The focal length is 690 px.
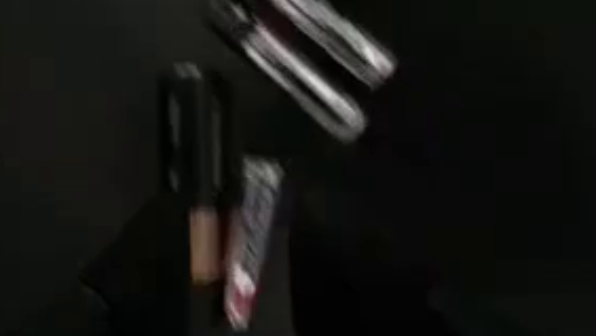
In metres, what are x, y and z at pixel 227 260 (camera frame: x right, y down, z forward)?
(-0.018, 0.023, 0.172)

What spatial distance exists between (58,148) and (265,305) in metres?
0.066

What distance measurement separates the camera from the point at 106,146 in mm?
173

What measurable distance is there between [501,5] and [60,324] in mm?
130

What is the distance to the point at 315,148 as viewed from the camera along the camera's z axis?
170mm

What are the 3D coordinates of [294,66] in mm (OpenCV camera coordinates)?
(-1, -24, 164)

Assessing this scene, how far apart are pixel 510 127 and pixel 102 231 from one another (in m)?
0.102

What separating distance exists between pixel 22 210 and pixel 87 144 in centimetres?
2.6

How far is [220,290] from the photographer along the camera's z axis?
6.96 inches

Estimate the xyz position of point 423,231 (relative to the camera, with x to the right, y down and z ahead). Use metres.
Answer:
(0.028, 0.015, 0.173)

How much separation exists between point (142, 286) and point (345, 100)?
98 millimetres

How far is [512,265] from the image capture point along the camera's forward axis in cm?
17.4

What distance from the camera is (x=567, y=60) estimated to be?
0.165 m

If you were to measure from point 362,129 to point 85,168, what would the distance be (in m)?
0.071

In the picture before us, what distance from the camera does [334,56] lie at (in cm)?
16.0

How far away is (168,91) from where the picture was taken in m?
0.167

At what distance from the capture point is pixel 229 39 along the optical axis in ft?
0.546

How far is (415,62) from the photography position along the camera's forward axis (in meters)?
0.166

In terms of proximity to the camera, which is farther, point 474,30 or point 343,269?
point 474,30
